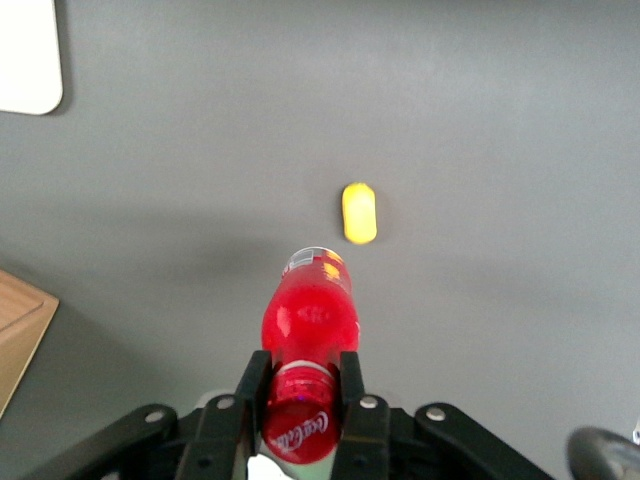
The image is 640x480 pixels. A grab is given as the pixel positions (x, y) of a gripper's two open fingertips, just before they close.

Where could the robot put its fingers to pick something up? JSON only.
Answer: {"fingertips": [[335, 213], [379, 210]]}

